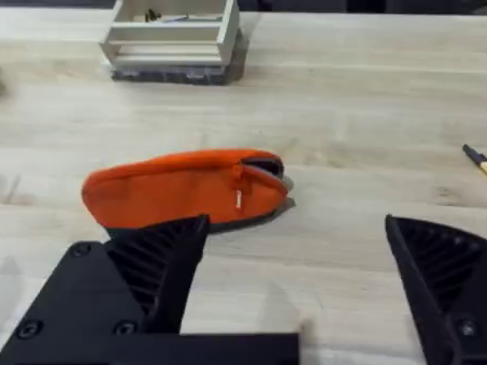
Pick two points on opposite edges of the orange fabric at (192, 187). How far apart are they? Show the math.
Physical span ≈ 22.2 cm
Endpoints: (82, 194), (280, 182)
Span in the image = √((280 - 82)² + (194 - 182)²) = 198 px
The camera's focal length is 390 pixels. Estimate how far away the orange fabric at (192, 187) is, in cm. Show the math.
Distance from the camera = focal length · physical span / span in the image = 390 · 22.2 / 198 = 43.7 cm
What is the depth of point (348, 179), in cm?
51.3
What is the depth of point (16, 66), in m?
0.671
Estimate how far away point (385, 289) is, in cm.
44.0
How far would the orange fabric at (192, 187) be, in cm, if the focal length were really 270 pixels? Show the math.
Distance from the camera = focal length · physical span / span in the image = 270 · 22.2 / 198 = 30.3 cm
